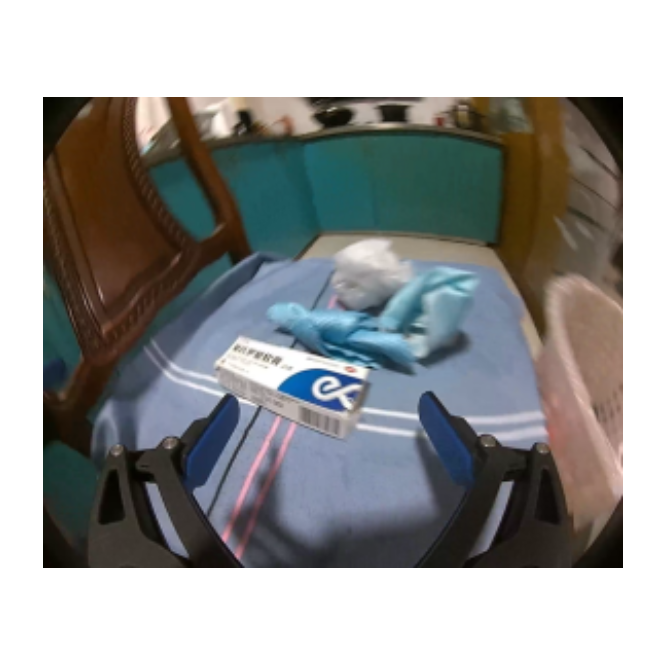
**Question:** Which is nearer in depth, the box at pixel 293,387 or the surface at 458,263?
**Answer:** The box at pixel 293,387 is nearer the lens.

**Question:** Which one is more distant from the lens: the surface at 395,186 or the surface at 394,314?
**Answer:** My answer is the surface at 395,186.

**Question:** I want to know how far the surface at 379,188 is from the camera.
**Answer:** Estimated at 45.2 in.

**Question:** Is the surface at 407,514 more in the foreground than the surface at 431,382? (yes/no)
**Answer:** Yes

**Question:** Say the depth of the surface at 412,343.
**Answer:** Depth: 6.4 in.

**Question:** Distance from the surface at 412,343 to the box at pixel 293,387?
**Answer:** Just about 3.7 in.

